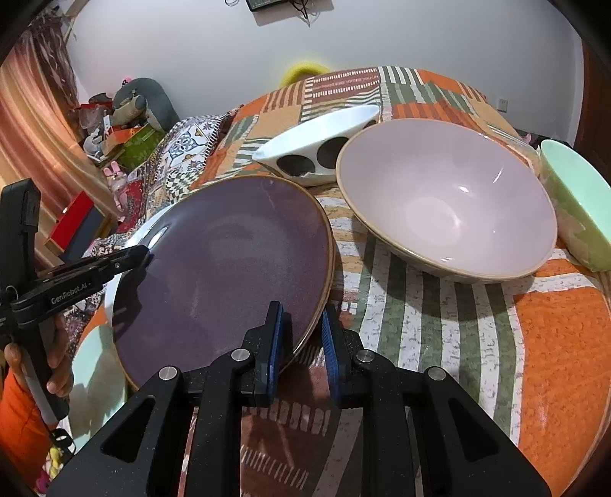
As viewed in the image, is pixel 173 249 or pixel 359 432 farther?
pixel 173 249

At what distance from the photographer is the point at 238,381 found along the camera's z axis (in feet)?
0.223

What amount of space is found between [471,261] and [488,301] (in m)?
0.032

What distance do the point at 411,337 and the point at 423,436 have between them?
0.071 meters

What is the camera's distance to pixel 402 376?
0.068 meters

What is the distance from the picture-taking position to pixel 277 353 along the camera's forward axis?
85 mm

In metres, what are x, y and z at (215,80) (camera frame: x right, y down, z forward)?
(-0.505, -1.051, 1.084)

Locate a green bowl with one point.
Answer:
(576, 202)

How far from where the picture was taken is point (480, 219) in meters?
0.141

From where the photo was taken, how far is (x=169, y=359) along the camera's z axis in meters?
0.139

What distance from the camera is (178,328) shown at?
159 millimetres

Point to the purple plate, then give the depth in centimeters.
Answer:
[222,275], 17.5 centimeters

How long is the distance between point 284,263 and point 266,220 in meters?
0.045

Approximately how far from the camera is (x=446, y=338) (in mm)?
108

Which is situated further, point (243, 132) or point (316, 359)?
point (243, 132)

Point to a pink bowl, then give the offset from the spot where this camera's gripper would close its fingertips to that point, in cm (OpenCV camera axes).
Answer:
(447, 195), offset (12.1, -8.5, 3.4)

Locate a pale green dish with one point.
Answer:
(95, 375)

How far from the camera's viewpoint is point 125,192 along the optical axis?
2.446 ft

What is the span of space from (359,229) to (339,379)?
122mm

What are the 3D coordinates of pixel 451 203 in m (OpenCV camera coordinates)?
(0.124, -0.041, 0.160)

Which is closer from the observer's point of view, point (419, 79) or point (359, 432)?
point (359, 432)
